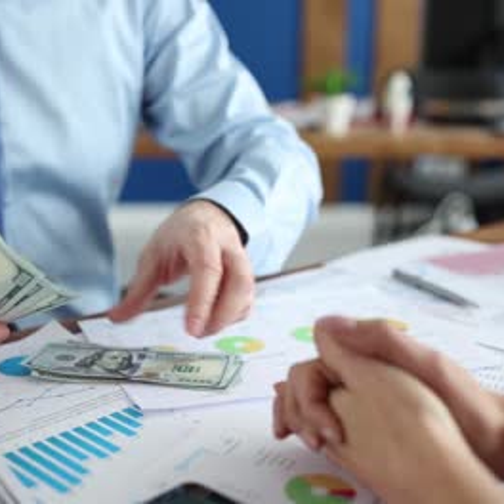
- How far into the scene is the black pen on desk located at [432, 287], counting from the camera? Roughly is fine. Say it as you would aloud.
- one hundred eighteen centimetres
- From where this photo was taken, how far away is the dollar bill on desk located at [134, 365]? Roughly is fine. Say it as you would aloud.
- one hundred centimetres
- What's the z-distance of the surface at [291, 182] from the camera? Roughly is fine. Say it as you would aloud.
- one hundred twenty-five centimetres
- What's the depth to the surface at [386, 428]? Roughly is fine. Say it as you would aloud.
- seventy-nine centimetres
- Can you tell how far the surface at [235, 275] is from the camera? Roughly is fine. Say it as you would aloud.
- one hundred two centimetres
